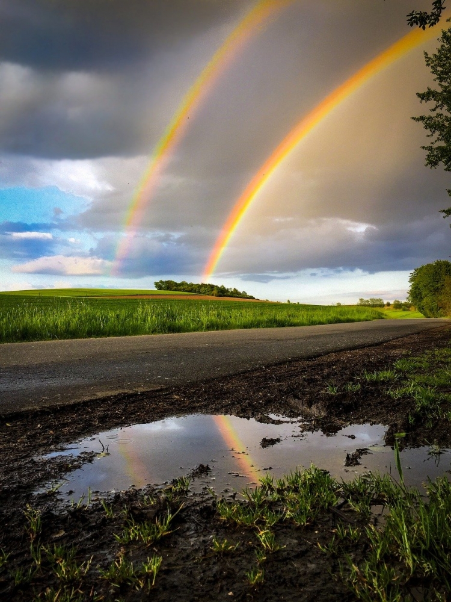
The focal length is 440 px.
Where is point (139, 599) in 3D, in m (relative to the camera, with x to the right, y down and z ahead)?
(-0.30, 1.04, 1.52)

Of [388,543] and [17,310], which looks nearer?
[388,543]

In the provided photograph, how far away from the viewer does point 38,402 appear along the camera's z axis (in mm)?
4344

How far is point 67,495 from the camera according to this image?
2271 millimetres

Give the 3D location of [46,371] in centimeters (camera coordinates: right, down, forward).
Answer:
(-257, 100, 624)

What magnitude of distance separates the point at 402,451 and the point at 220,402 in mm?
1959

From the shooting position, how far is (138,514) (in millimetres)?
2025

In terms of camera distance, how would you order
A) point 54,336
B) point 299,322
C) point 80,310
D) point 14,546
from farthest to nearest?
point 299,322
point 80,310
point 54,336
point 14,546

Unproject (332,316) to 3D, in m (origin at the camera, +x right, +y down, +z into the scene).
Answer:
(6.78, 0.97, 27.53)

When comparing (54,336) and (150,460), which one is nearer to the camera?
(150,460)

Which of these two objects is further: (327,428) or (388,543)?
(327,428)

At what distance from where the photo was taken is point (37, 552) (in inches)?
69.9

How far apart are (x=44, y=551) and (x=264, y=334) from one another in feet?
38.1

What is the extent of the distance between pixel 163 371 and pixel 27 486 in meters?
3.88

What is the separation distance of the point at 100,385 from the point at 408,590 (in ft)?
13.9

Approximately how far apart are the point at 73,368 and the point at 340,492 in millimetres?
5070

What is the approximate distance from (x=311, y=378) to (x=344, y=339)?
21.9 feet

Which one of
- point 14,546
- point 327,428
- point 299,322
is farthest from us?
point 299,322

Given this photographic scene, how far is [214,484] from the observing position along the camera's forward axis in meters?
2.38

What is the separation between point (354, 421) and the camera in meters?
3.74

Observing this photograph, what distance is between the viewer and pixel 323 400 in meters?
4.34

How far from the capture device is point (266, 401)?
14.6ft

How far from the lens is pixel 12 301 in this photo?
1489 inches
